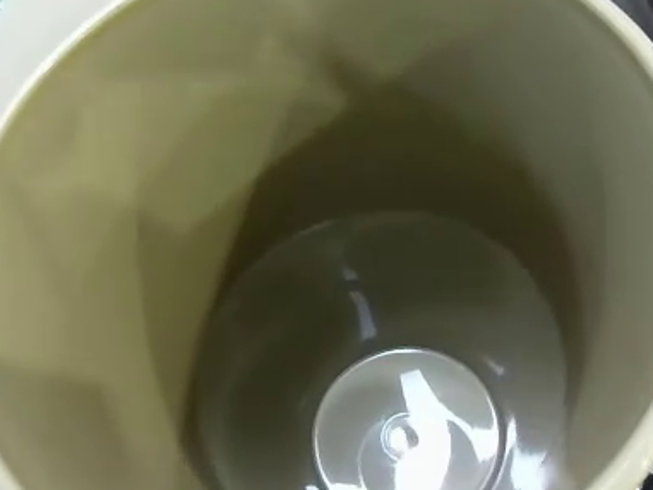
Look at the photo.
| the spot at pixel (429, 220) depth from viewpoint (cm) | 15 |
| nearest to cam (the spot at pixel (456, 244)|the spot at pixel (38, 239)) | spot at pixel (38, 239) |
| range delta the spot at pixel (369, 300) minus the spot at pixel (293, 113) (cm) | 3 |
| the spot at pixel (417, 143) z-depth (cm) | 14 |
| the spot at pixel (374, 65) z distance from camera (cm) | 12 |
